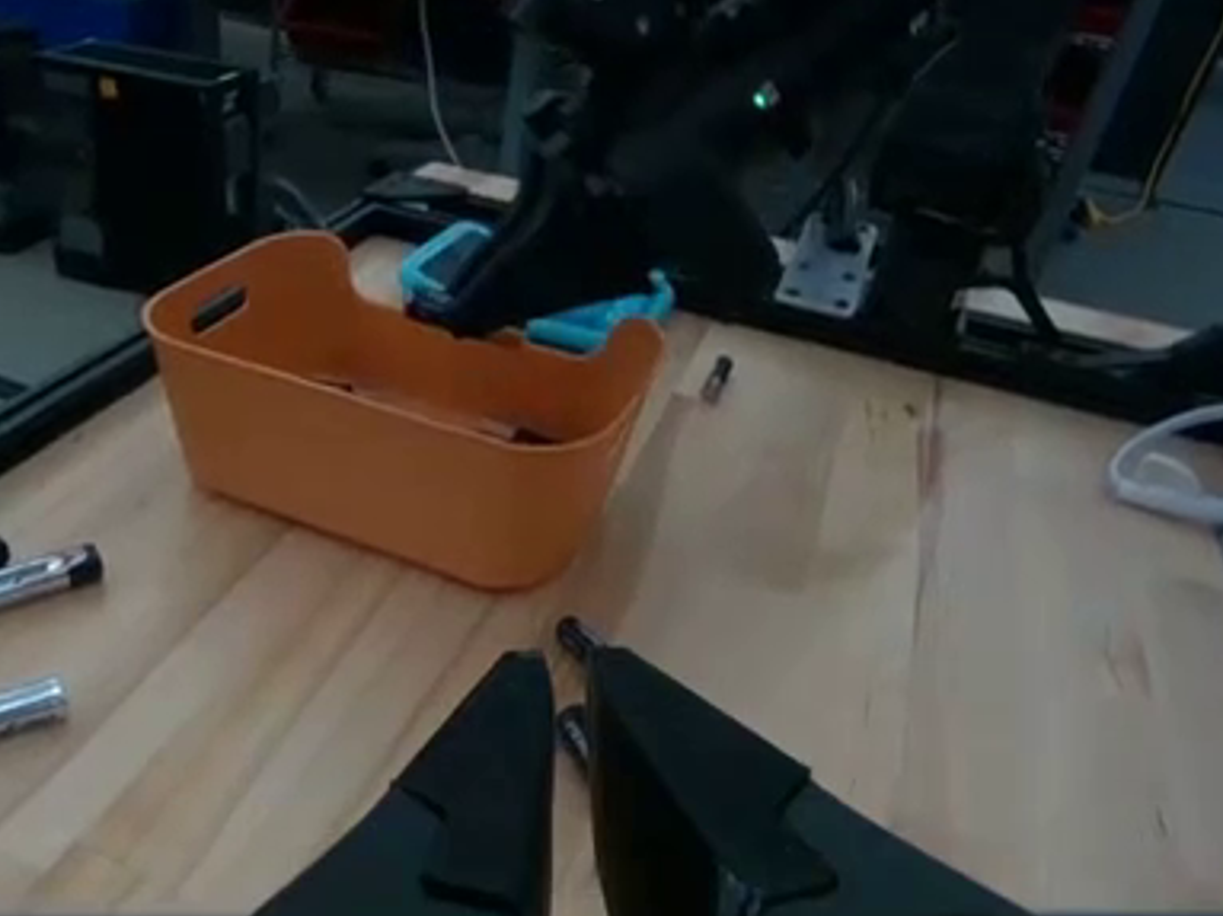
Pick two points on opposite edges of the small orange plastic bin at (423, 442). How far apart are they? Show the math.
True size ≈ 18.7 cm
Edge pixels: (155, 343), (614, 467)
Size in pixels = √((614 - 155)² + (467 - 343)²) = 475 px
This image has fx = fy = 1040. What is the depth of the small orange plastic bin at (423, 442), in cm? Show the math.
Depth = focal length · true size / size in pixels = 1040 · 18.7 / 475 = 40.9 cm
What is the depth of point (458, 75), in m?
3.018
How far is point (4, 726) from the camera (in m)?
0.337
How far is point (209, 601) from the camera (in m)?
0.403
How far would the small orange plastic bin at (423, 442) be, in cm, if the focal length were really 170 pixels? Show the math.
Depth = focal length · true size / size in pixels = 170 · 18.7 / 475 = 6.7 cm
